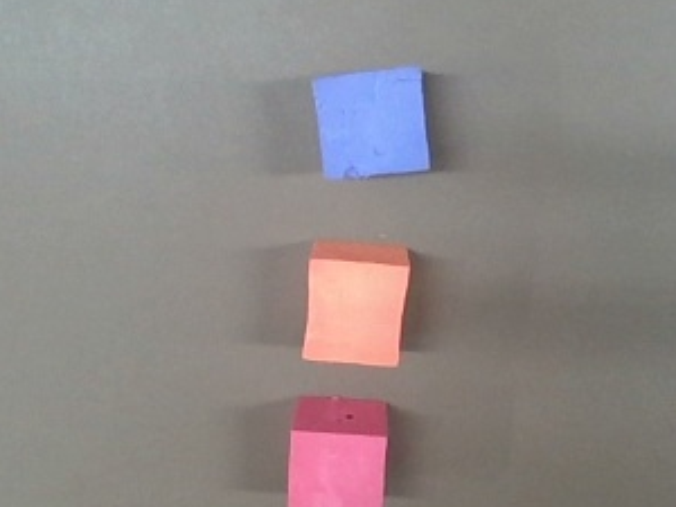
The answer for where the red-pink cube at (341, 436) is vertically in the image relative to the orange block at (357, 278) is down.
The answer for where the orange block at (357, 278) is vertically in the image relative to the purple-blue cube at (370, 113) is down.
